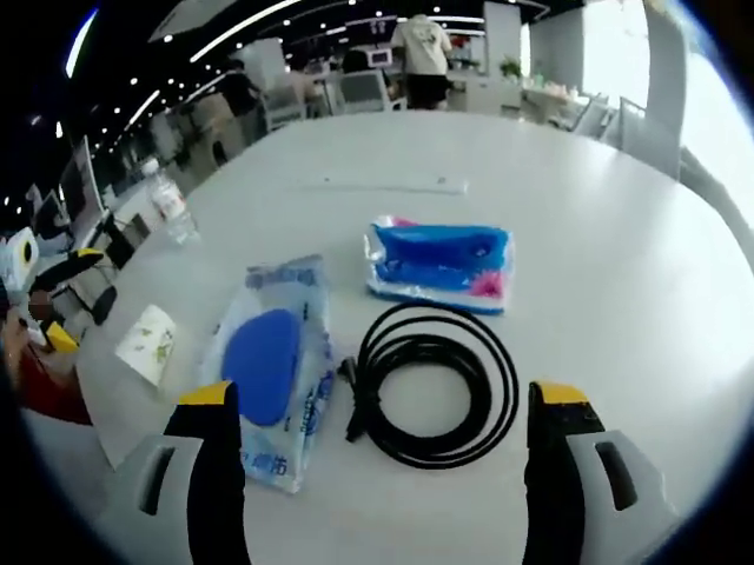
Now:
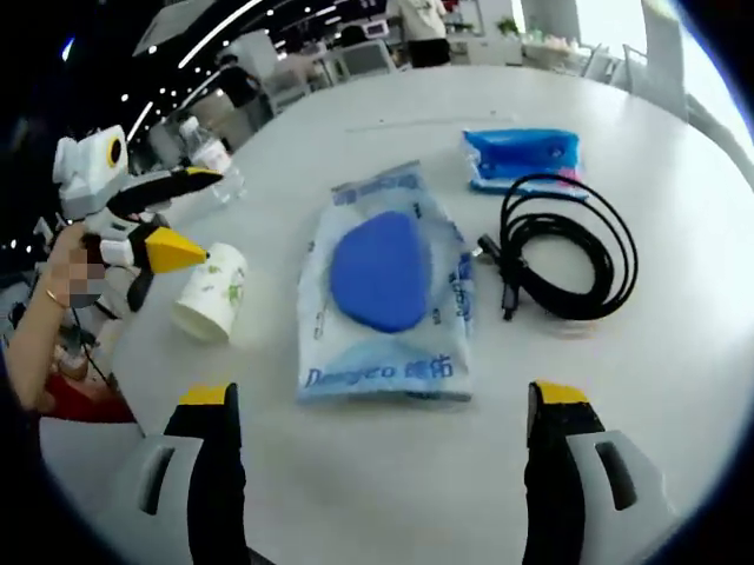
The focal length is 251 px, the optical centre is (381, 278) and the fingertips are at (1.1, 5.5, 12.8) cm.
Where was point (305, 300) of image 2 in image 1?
[203, 379]
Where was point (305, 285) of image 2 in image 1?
[205, 366]
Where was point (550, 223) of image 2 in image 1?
[433, 348]
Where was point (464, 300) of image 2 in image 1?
[312, 417]
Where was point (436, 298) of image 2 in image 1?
[293, 407]
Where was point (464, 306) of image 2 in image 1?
[309, 423]
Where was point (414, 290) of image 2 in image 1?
[277, 393]
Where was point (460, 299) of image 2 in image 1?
[307, 416]
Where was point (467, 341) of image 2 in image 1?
[302, 453]
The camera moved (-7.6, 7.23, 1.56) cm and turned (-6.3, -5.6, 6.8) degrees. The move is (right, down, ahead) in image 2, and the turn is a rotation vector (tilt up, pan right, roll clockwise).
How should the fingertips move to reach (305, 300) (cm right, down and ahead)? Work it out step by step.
Match in image 1: (203, 379)
Lens distortion: too large to triangulate
Depth by eye ≈ 18.0 cm
Right of the camera ≈ -5.7 cm
Down from the camera ≈ 1.7 cm
Offset = (right, down, depth) − fingertips = (-5.7, 1.7, 18.0) − (1.1, 5.5, 12.8) = (-6.8, -3.8, 5.2) cm
Between the fingers? no
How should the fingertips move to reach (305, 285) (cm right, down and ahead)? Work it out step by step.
Match in image 1: (205, 366)
Lens distortion: too large to triangulate
Depth by eye ≈ 18.9 cm
Right of the camera ≈ -5.9 cm
Down from the camera ≈ 0.6 cm
Offset = (right, down, depth) − fingertips = (-5.9, 0.6, 18.9) − (1.1, 5.5, 12.8) = (-7.0, -4.9, 6.1) cm
Between the fingers? no
